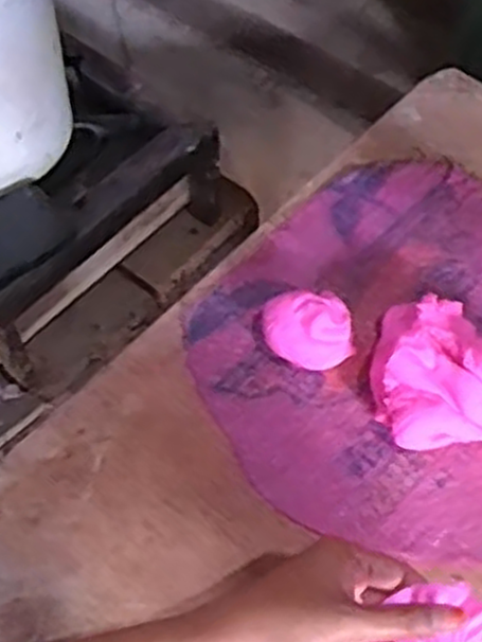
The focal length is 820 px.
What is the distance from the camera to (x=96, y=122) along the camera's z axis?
90.5 centimetres

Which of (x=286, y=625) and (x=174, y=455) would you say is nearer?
(x=286, y=625)

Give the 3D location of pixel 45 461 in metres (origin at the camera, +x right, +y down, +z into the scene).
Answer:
(-0.140, 0.100, 0.575)

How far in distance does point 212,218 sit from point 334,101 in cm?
20.4

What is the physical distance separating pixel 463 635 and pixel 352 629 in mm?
60

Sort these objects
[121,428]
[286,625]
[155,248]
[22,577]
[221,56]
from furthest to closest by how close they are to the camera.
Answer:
[221,56]
[155,248]
[121,428]
[22,577]
[286,625]

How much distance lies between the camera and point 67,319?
35.50 inches

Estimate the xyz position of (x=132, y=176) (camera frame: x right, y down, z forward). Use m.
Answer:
(-0.107, -0.141, 0.829)

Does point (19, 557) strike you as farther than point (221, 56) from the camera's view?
No

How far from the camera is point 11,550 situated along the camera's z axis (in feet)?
1.77

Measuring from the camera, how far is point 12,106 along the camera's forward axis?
2.405 ft

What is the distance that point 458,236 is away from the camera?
0.69 metres

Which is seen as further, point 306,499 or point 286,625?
point 306,499

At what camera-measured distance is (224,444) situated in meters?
0.58

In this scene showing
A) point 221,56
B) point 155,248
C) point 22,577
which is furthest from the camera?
point 221,56

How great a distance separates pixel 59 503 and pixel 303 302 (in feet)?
0.73

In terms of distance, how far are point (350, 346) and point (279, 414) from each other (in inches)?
2.81

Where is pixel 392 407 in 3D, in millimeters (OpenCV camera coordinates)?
(104, 59, 563)

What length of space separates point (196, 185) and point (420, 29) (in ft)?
1.03

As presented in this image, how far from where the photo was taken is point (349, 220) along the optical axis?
700 mm

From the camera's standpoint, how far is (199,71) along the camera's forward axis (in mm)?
1102

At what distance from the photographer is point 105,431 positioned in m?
0.59

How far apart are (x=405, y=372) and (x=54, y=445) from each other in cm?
25.3
